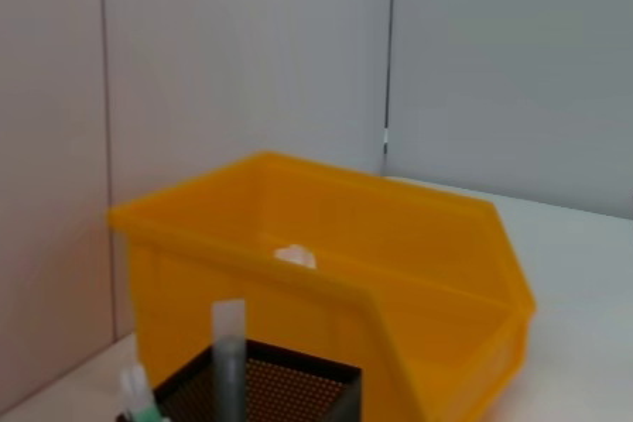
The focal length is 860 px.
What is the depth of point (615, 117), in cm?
83.2
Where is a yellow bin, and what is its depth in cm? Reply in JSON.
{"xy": [414, 297], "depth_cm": 55.3}
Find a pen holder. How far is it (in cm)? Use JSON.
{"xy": [296, 388], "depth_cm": 36.5}
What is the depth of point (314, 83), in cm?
76.8
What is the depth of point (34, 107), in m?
0.489
